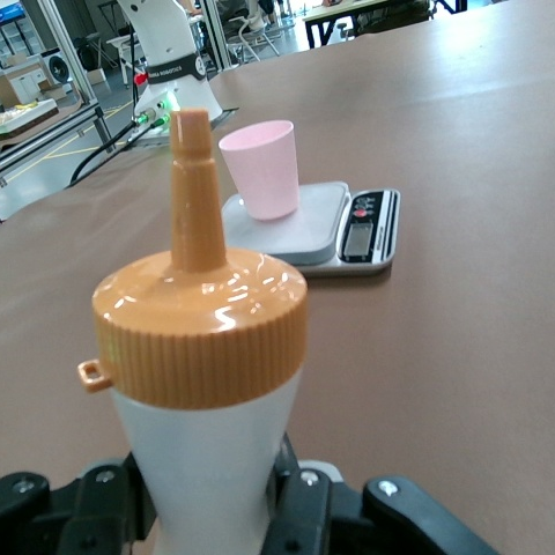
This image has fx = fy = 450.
From this photo, how wide is the smooth plastic pink cup? Measure in inches. Format: JSON Answer: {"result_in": 2.6}
Give me the depth of the scale seen at (341, 231). Measure in inches. Format: JSON Answer: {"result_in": 17.3}
What distance separates the smooth plastic pink cup from the camera? Measure in inches. Format: JSON Answer: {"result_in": 16.3}
What does the smooth plastic pink cup measure lengthwise? Measure in inches. Format: JSON Answer: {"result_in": 4.1}
